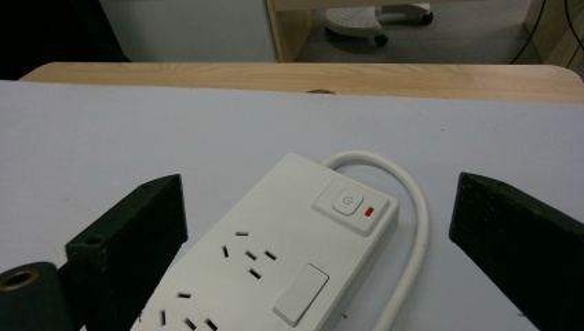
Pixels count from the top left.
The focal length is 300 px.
| range to the red light @ [371, 211] (millimetres) | 170 |
| range to pixel [54, 186] (millimetres) | 272 |
| distance camera to pixel [492, 229] (millimetres) | 79 |
| further back: the power strip @ [262, 255] or pixel [418, 42] | pixel [418, 42] |
| camera-nearest of pixel [267, 122] and pixel [435, 155] | pixel [435, 155] |
